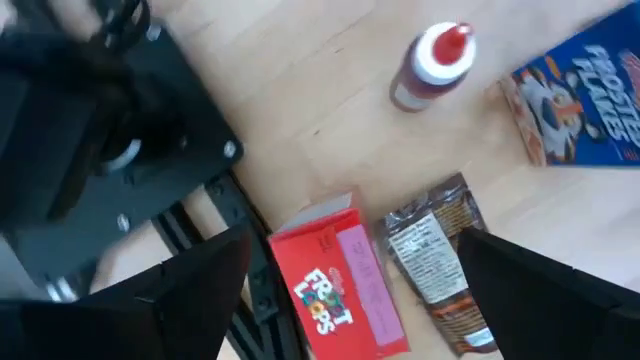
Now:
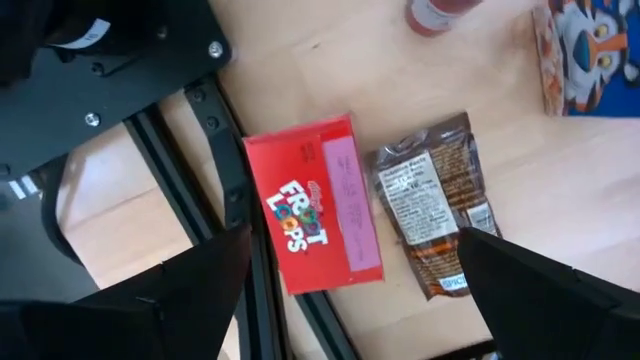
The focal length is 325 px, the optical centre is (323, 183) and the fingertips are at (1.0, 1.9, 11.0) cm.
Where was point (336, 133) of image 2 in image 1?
[347, 223]
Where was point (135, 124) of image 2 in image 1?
[161, 220]
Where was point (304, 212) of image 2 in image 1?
[328, 296]
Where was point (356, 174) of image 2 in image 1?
[370, 256]
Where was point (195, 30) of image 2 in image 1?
[210, 134]
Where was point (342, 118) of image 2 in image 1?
[351, 209]
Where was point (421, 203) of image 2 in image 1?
[433, 261]
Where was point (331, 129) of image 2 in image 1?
[343, 220]
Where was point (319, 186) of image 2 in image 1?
[339, 271]
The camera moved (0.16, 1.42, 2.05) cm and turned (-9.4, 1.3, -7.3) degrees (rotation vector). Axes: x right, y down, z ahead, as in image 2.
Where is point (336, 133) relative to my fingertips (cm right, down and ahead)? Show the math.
Same point in image 1: (347, 223)
Lens distortion: small
Corrected for the turn = (347, 223) rotated by (9.4, -1.3, 7.3) degrees = (338, 172)
Disparity in y = 172 - 133 = 39 px
Pixels from centre = 172 - 183 = -11 px
Depth = (focal length * move down - pixels from centre * move ahead) / disparity = (325 * 1.42 - (-11) * 2.05) / 39 = (461.5 - (-22.55)) / 39 = 484.05 / 39 = 12.4 cm
Right of the camera = (x - centre x) * depth / focal length = (336 - 323) * 12.4 / 325 = 0.5 cm
Down from the camera = (y - centre y) * depth / focal length = (133 - 183) * 12.4 / 325 = -1.9 cm
Offset = (right, down, depth) - fingertips = (0.5, -1.9, 12.4) - (1.0, 1.9, 11.0) = (-0.5, -3.8, 1.4) cm
Between the fingers? no
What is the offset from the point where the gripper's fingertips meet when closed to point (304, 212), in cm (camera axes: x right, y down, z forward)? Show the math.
Same point in image 1: (328, 296)
Lens distortion: small
Corrected for the turn = (328, 296) rotated by (9.4, -1.3, 7.3) degrees = (310, 238)
Disparity in y = 238 - 212 = 26 px
Pixels from centre = 238 - 183 = 55 px
Depth = (focal length * move down - pixels from centre * move ahead) / disparity = (325 * 1.42 - 55 * 2.05) / 26 = (461.5 - 112.75) / 26 = 348.75 / 26 = 13.4 cm
Right of the camera = (x - centre x) * depth / focal length = (304 - 323) * 13.4 / 325 = -0.8 cm
Down from the camera = (y - centre y) * depth / focal length = (212 - 183) * 13.4 / 325 = 1.2 cm
Offset = (right, down, depth) - fingertips = (-0.8, 1.2, 13.4) - (1.0, 1.9, 11.0) = (-1.8, -0.7, 2.4) cm
Between the fingers? no
